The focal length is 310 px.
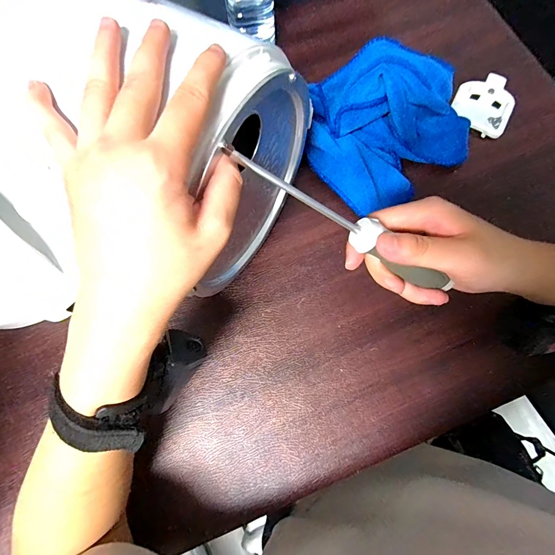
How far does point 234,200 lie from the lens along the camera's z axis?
177 millimetres

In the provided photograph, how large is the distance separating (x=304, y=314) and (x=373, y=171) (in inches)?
7.34

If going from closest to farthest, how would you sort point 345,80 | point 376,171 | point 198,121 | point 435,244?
point 198,121 → point 435,244 → point 345,80 → point 376,171

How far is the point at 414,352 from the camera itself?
13.10 inches

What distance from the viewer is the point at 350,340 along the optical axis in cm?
33.9

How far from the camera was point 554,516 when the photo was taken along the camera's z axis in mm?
208

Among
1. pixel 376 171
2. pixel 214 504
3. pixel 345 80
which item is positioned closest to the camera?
pixel 214 504

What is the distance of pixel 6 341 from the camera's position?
0.351 meters

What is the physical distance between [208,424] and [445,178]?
40.9 cm

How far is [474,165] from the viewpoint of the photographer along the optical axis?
40.0 centimetres

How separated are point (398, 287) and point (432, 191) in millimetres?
254

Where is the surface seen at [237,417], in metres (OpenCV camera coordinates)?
(-0.041, 0.144, 0.322)

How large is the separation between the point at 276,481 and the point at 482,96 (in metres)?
0.514

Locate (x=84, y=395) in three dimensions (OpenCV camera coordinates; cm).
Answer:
(-11.1, 6.8, 18.1)

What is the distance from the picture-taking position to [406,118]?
35.5 centimetres

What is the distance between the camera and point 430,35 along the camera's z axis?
472 mm

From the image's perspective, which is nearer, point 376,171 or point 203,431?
point 203,431

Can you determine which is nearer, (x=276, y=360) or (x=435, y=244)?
(x=435, y=244)

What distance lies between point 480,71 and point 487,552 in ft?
1.670

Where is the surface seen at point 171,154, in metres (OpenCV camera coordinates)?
(-0.048, -0.056, 0.141)

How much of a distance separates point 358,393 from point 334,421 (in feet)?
0.121

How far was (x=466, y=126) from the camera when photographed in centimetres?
36.6
